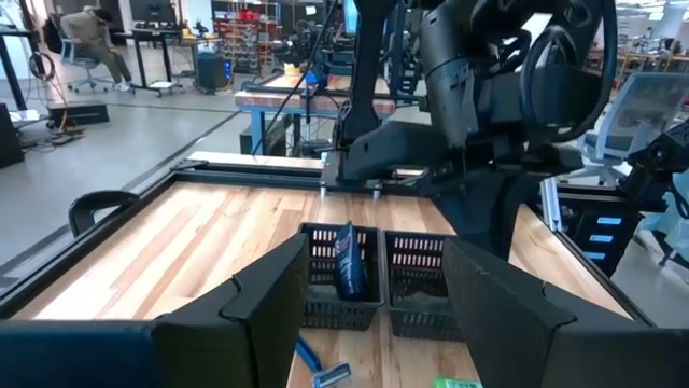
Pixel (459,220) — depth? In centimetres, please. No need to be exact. Estimated at 25 cm.
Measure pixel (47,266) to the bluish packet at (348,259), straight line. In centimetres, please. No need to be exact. approx 38 cm
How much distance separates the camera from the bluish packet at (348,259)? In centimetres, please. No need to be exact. About 43 cm from the camera.
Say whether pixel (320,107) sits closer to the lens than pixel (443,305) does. no
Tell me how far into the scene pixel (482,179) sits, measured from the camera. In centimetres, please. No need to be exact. It's roughly 23 cm from the lens.
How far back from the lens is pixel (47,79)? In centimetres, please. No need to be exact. Depth: 370 cm.
